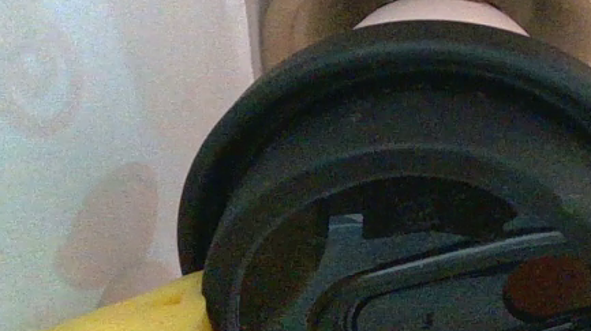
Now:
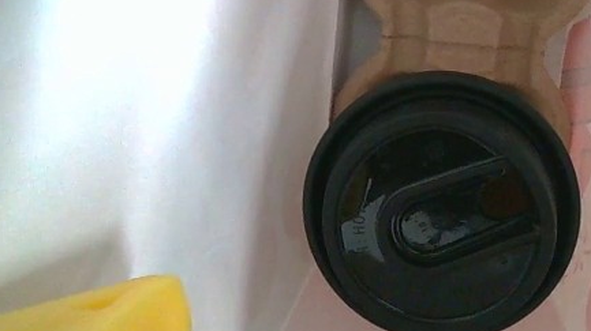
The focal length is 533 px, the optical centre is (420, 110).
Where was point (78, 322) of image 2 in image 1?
on the gripper
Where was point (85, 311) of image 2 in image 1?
on the gripper
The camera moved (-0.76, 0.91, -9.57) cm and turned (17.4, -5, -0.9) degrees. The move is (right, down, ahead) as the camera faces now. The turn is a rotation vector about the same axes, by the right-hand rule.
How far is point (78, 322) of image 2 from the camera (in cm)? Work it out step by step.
Match in image 1: it moves with the camera, so can't triangulate
Depth by eye ≈ 7.3 cm
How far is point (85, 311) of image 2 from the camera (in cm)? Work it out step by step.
Match in image 1: it moves with the camera, so can't triangulate
Depth by eye ≈ 7.7 cm
